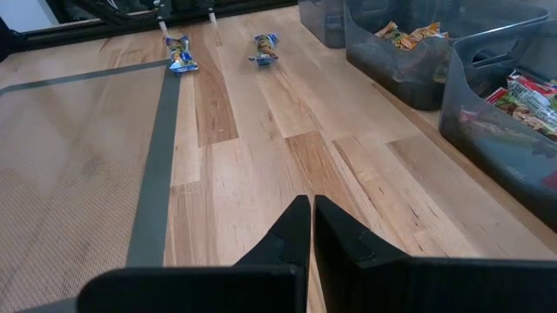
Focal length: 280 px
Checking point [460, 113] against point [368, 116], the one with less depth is point [460, 113].
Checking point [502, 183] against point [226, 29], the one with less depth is point [502, 183].
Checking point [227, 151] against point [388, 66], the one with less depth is point [227, 151].
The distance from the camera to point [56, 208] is 24.9 centimeters.
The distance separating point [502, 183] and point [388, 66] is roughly 17.7 centimeters.
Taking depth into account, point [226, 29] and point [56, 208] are 46.0 centimeters apart.
